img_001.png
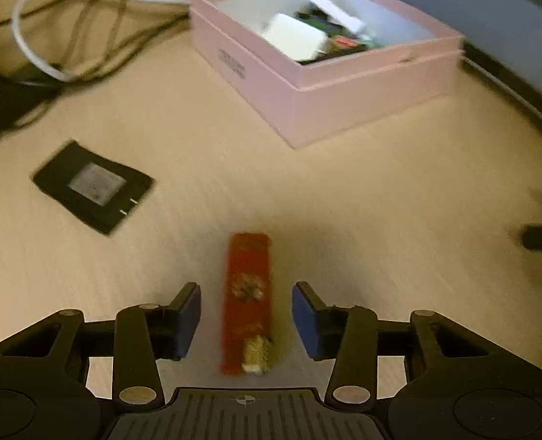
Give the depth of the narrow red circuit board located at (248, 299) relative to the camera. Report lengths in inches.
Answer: 7.1 in
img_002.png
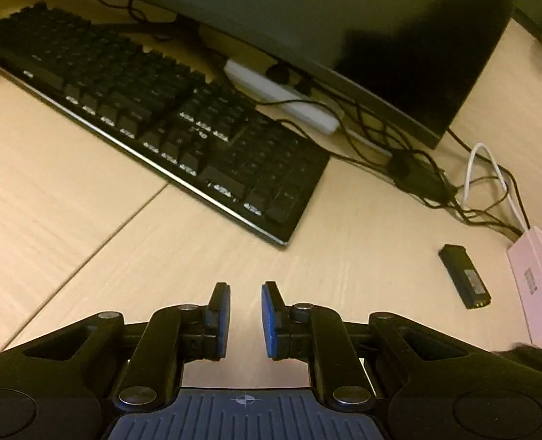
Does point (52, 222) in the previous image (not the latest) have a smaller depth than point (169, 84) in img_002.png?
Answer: Yes
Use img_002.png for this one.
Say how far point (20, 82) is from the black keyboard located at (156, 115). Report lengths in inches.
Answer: 5.9 in
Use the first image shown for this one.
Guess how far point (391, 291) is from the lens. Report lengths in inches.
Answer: 7.8 in
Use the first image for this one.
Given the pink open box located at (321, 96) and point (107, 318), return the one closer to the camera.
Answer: Point (107, 318)
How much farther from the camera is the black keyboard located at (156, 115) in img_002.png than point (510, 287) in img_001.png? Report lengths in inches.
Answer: 3.7 in
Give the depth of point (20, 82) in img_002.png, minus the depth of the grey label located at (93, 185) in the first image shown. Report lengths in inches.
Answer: 2.1 in
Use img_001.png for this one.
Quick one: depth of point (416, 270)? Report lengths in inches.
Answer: 8.1 in
